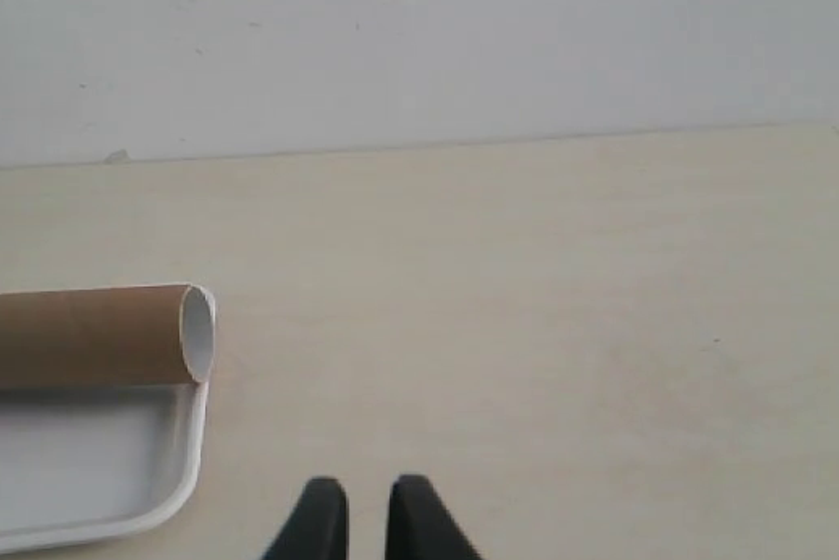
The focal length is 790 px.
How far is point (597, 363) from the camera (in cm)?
39.8
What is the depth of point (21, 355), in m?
0.375
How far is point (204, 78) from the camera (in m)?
0.613
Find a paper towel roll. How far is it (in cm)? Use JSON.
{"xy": [115, 337], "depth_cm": 36.5}
